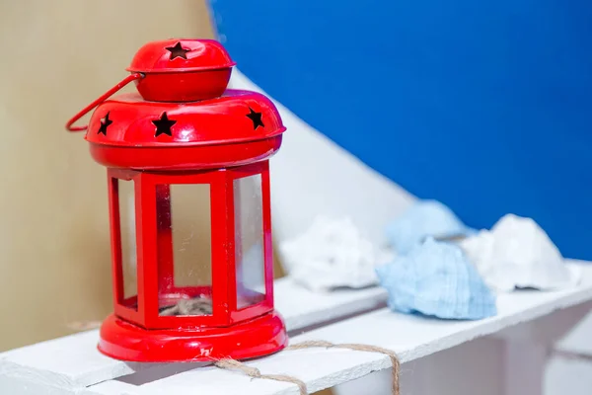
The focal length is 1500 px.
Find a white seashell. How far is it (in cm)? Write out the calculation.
Location: (518, 257)
Opposite edges: (465, 239), (579, 276)
Apparent size = √((579 − 465)² + (276 − 239)²) = 120 px
Real size ≈ 6.2 cm
Depth = focal length × real size / apparent size = 1500 × 6.2 / 120 = 77.5 cm
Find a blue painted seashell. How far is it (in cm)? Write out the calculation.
Location: (437, 283)
Opposite edges: (377, 268), (494, 299)
Apparent size = √((494 − 377)² + (299 − 268)²) = 121 px
Real size ≈ 5.9 cm
Depth = focal length × real size / apparent size = 1500 × 5.9 / 121 = 73.1 cm
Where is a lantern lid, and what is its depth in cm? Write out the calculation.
Location: (185, 120)
Opposite edges: (90, 124), (279, 117)
Apparent size = √((279 − 90)² + (124 − 117)²) = 189 px
Real size ≈ 8.1 cm
Depth = focal length × real size / apparent size = 1500 × 8.1 / 189 = 64.3 cm
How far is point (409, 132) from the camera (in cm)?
87.6
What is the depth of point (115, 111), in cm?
64.9
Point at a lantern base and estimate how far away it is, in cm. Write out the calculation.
Location: (193, 341)
Opposite edges: (99, 343), (286, 339)
Apparent size = √((286 − 99)² + (343 − 339)²) = 187 px
Real size ≈ 8.2 cm
Depth = focal length × real size / apparent size = 1500 × 8.2 / 187 = 65.8 cm
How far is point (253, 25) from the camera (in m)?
0.820
